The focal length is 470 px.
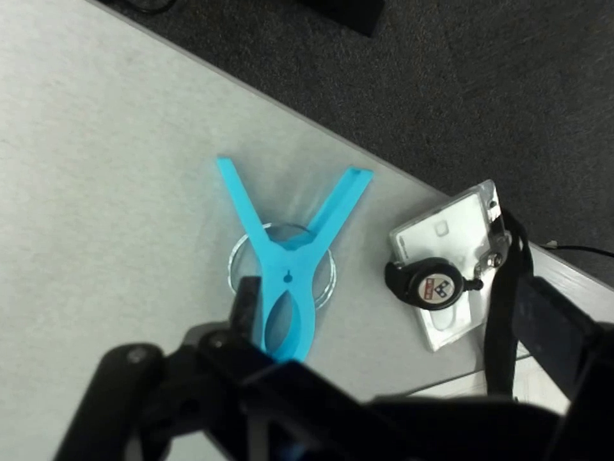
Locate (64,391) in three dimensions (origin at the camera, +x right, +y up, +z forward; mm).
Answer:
(-130, -87, 249)

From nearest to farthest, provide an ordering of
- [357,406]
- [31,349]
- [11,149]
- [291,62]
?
[357,406]
[11,149]
[31,349]
[291,62]

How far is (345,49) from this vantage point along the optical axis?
95.6cm

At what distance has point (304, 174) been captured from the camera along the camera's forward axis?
0.836ft

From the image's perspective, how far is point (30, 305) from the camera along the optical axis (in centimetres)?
23.5

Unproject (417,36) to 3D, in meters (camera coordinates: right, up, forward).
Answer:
(0.229, 0.400, 0.976)

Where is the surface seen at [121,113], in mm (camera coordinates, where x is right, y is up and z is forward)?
(-91, 58, 228)

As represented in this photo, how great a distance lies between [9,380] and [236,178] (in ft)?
0.521

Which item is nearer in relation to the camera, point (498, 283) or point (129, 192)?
point (129, 192)

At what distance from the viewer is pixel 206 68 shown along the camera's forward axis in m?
0.231

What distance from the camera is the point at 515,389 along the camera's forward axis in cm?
31.1

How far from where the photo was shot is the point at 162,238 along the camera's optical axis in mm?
246

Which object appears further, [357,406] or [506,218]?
[506,218]

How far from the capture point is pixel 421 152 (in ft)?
3.390

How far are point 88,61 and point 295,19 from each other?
31.01 inches

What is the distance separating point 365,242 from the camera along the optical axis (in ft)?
0.891

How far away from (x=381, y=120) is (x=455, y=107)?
0.169m

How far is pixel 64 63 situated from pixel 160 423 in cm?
18.3

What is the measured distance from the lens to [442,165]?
1.049m

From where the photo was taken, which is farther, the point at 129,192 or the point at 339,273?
the point at 339,273

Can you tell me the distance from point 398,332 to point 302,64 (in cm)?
77.2

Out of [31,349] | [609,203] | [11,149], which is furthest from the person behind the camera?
[609,203]

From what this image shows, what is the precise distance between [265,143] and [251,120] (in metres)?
0.014
